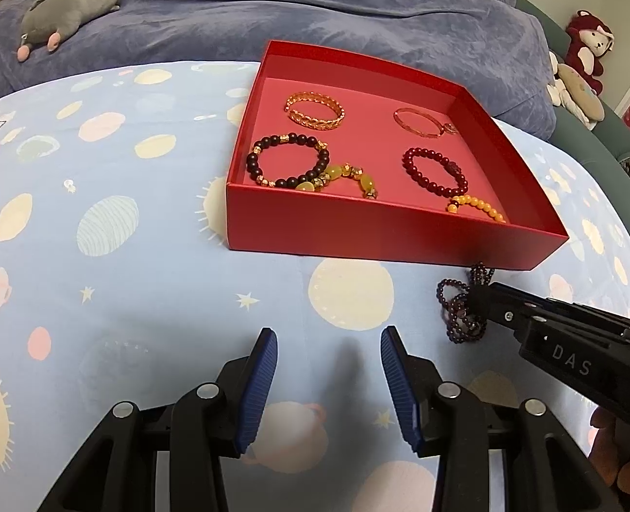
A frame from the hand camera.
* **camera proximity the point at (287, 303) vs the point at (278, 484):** point at (278, 484)
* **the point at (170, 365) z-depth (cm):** 12.3
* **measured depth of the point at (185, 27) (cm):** 54.8
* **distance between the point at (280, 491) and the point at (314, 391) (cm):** 5.2
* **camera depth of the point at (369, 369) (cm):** 14.2
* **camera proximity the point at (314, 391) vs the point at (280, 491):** point at (280, 491)
